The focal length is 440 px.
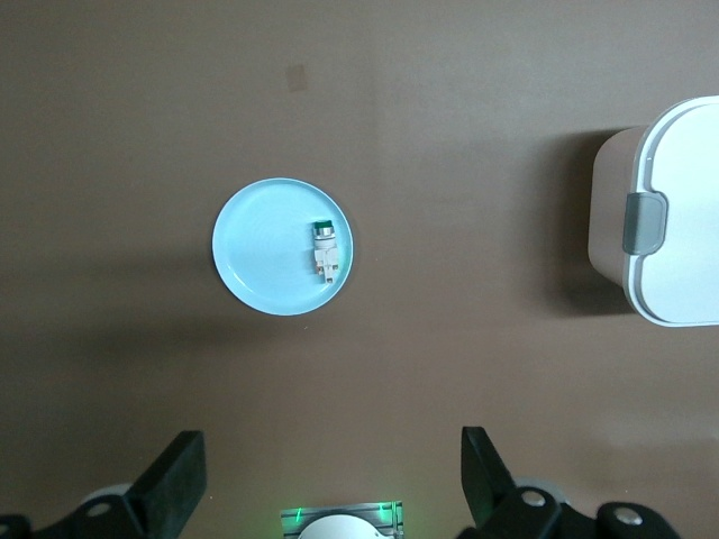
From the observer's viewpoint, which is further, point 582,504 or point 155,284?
point 582,504

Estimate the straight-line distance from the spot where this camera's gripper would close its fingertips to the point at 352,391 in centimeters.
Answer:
49.5

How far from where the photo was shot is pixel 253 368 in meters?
0.633

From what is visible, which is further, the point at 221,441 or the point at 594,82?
the point at 221,441

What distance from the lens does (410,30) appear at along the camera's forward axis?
0.530m

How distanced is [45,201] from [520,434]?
0.754m

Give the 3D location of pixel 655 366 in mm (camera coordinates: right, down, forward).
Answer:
(442, 140, 652)

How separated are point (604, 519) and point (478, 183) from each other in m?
0.522

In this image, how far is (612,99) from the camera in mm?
556

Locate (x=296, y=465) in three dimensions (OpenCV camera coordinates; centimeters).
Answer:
(-10.5, 29.8, 67.6)

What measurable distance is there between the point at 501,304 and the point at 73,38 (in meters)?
0.645

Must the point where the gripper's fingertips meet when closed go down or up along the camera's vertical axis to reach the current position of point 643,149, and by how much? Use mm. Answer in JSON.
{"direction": "up", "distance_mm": 187}

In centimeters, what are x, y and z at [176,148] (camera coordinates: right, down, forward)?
(-23.9, -16.1, 55.5)

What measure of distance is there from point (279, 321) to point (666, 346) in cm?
57.5

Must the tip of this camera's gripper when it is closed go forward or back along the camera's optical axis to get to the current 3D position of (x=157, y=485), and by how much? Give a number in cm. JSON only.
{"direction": "back", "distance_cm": 4.8}

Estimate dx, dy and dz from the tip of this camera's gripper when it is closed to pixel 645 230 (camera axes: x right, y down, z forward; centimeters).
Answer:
(30.0, -10.7, 27.9)

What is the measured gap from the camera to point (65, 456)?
658mm

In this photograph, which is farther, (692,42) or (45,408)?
(45,408)

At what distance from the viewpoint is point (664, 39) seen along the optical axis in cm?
54.1

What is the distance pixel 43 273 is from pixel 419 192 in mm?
523

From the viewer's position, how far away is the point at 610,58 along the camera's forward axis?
0.544 m

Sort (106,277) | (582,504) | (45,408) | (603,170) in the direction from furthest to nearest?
(582,504) → (45,408) → (106,277) → (603,170)

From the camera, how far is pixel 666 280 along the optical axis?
45.8cm

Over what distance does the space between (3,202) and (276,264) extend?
0.362 metres

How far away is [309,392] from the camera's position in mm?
645

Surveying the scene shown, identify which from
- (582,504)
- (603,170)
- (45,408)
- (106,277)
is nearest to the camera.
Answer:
(603,170)

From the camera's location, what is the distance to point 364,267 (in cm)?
60.2
